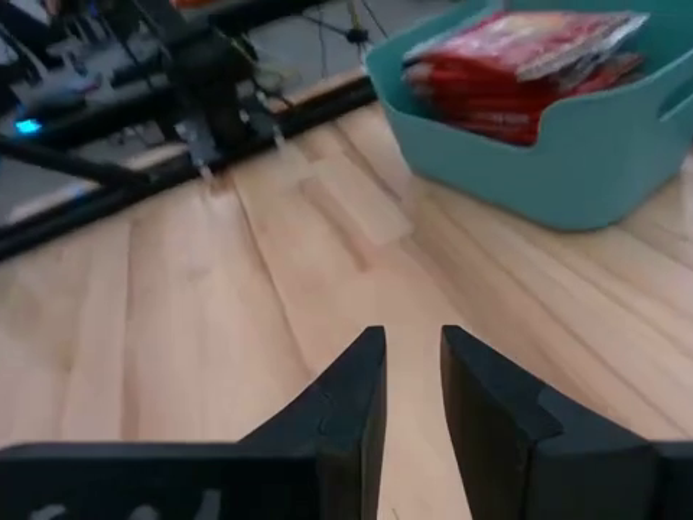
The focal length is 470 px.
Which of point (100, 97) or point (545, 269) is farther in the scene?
point (100, 97)

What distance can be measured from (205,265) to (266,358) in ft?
0.53

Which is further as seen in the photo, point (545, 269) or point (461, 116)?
point (461, 116)

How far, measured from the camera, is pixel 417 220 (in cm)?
42.6

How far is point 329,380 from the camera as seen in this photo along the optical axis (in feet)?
0.25

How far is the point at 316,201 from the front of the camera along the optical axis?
50.4cm

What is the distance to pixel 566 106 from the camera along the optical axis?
0.902 ft

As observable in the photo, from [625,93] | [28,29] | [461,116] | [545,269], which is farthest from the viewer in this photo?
[28,29]

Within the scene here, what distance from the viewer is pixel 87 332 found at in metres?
0.44

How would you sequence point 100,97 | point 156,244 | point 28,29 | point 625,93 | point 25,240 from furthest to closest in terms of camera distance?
1. point 28,29
2. point 100,97
3. point 25,240
4. point 156,244
5. point 625,93

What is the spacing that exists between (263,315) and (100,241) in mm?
304

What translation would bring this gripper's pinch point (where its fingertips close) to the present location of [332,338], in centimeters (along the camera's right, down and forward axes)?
(-2.7, 3.9, 23.9)

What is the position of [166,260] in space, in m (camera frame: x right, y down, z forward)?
(-0.187, 0.001, 0.502)

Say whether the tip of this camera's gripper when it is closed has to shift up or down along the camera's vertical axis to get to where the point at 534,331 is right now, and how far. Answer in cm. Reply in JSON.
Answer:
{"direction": "down", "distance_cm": 2.8}

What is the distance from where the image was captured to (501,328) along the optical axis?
307 millimetres

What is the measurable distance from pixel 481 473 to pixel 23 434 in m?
0.40

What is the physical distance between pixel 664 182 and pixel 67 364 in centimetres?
51.8

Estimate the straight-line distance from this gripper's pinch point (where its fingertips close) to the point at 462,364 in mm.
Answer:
25

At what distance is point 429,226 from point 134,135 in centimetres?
63.1

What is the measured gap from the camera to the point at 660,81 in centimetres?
26.4

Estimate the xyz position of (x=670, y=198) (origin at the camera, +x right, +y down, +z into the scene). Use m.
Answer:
(0.253, -0.048, 0.350)

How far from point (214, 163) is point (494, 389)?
60.8cm

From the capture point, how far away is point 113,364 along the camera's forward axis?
39.8cm

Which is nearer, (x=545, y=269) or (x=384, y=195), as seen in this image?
(x=545, y=269)

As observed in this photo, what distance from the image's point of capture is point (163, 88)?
824mm

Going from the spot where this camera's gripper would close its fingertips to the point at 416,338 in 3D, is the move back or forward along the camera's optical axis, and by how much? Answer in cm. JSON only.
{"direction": "forward", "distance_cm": 21.5}

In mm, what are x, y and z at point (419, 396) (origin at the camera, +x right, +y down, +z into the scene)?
(45, 84, 287)
